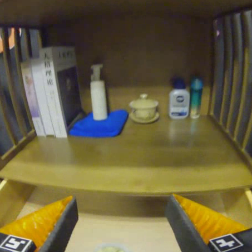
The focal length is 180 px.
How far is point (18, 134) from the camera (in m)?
0.430
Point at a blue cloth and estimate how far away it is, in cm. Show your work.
Location: (98, 124)
Edge pixels: (72, 127), (125, 122)
Size in the image = √((125 - 72)² + (127 - 122)²) = 53 px
Real size ≈ 14.8 cm
Distance from the camera = focal length · real size / size in the image = 180 · 14.8 / 53 = 50.3 cm
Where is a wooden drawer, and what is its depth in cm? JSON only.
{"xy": [153, 238], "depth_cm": 27.6}
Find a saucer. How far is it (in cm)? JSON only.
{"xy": [145, 119], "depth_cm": 51.2}
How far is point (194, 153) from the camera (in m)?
0.360
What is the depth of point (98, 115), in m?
0.543
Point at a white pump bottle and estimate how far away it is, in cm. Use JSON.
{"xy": [98, 93], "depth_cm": 51.8}
